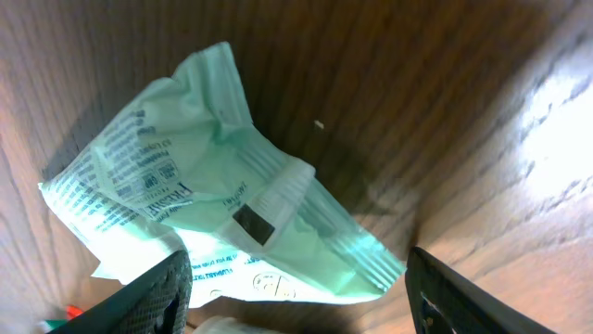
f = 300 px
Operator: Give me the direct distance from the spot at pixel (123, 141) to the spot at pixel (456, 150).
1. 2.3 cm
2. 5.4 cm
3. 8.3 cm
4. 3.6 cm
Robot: 3
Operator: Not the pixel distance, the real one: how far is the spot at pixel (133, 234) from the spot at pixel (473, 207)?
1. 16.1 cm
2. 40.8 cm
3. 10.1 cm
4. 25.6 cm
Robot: 3
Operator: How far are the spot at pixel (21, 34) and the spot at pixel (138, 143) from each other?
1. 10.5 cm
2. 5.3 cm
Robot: 2
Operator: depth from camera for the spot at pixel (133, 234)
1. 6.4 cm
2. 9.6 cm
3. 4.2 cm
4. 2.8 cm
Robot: 2
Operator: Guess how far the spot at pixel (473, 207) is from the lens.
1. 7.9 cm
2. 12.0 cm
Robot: 1
